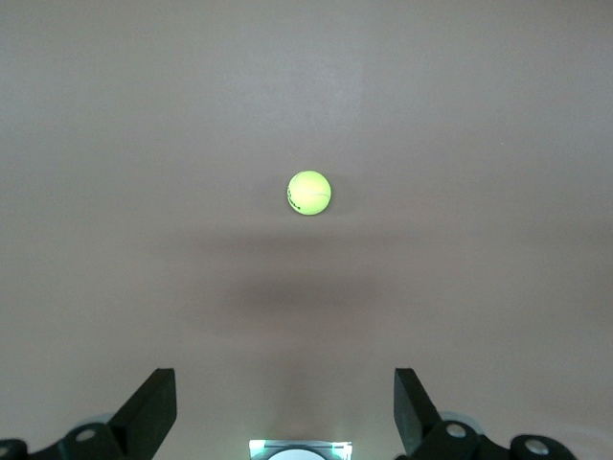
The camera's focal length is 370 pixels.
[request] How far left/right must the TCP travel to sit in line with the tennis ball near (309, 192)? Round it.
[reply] Right 1 cm.
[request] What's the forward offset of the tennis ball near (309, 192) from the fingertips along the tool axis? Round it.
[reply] 38 cm.
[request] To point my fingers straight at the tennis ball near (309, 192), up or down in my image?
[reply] Up.
